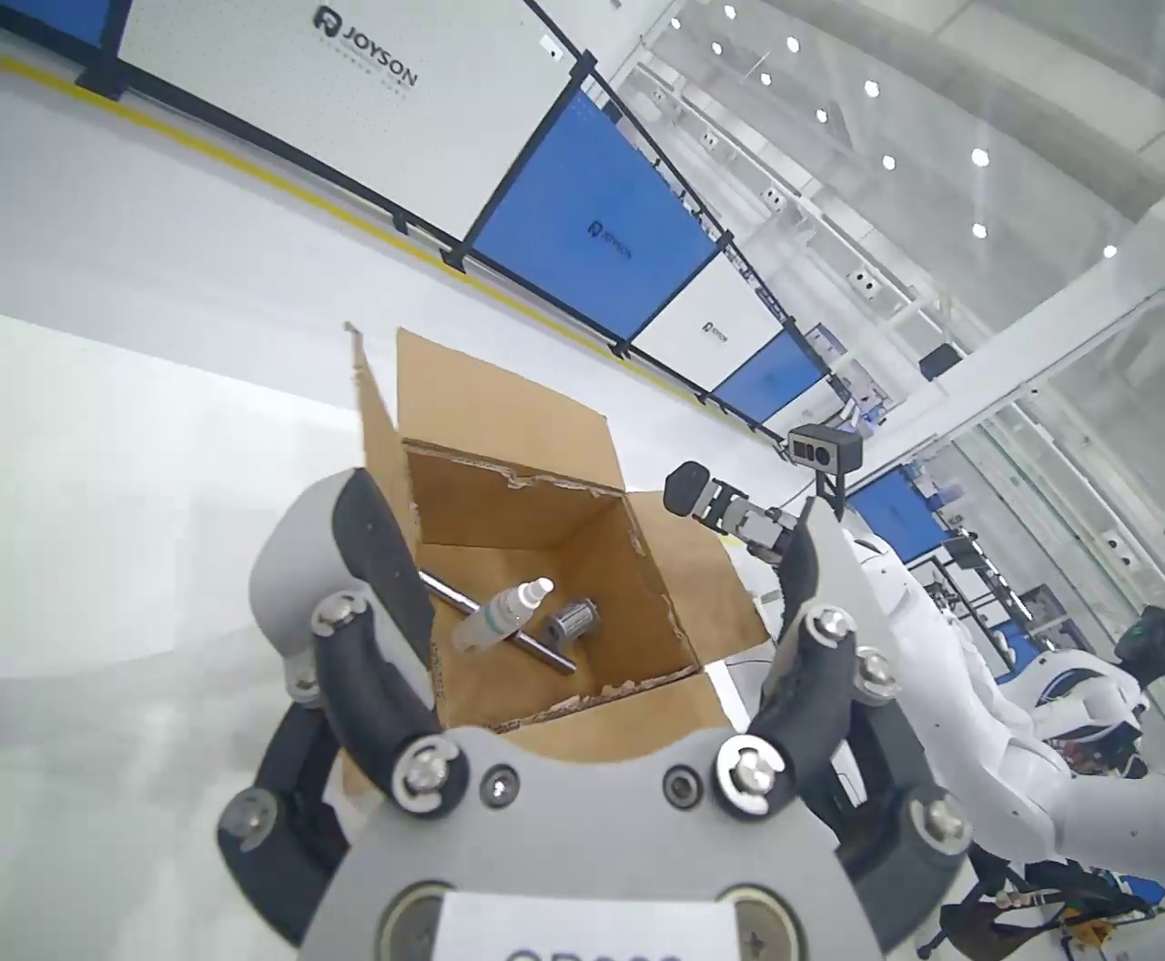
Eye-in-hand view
The true width of the bottle is 4 cm.
The bottle at (501, 616) lies at a distance from the box at (511, 408) of about 22 cm.
Along the camera's viewing axis, the box is 48 cm out.
The camera is separated from the bottle by 41 cm.
